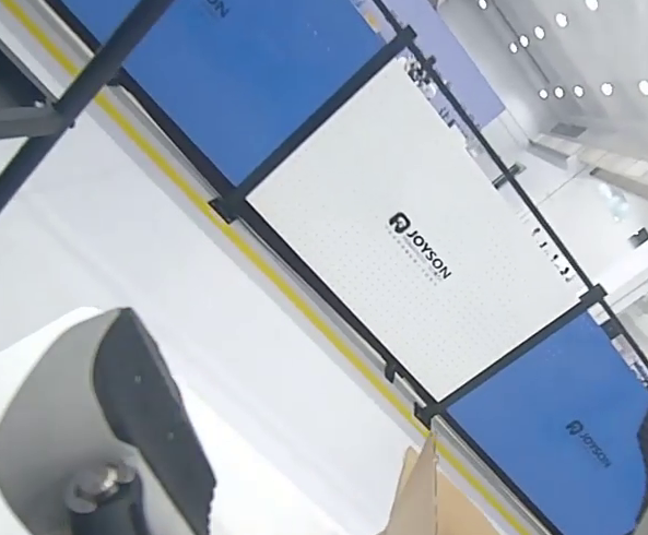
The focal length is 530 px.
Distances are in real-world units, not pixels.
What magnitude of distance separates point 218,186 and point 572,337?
1.976m

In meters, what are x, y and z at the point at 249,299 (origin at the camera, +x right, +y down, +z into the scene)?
(-0.317, 0.142, 2.340)

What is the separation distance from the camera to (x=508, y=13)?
19.574 feet

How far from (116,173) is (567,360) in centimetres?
234.7

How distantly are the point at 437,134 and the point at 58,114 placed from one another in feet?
6.556

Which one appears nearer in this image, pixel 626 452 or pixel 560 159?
pixel 626 452

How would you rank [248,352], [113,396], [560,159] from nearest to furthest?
[113,396]
[248,352]
[560,159]

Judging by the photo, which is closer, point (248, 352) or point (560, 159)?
point (248, 352)

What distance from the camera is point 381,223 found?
259.1 cm

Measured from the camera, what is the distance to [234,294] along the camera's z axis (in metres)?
2.271

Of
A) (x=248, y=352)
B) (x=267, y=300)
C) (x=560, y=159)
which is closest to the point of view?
(x=248, y=352)

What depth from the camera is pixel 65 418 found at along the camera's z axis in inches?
3.44

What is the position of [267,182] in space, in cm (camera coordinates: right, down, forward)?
(-26.3, -40.0, 261.6)

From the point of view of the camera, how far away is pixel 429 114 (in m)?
2.381

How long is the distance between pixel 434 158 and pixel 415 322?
0.856 metres

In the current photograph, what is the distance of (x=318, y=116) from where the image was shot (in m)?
2.471

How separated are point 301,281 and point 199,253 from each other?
69.0 centimetres

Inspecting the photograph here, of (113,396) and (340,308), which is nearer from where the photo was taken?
(113,396)

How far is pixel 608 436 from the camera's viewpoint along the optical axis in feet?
9.118

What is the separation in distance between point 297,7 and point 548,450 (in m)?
2.661

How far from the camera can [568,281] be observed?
2.540 metres

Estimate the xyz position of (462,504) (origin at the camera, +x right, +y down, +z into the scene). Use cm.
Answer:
(15.8, 27.5, 56.5)

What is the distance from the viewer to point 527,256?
253.1 centimetres
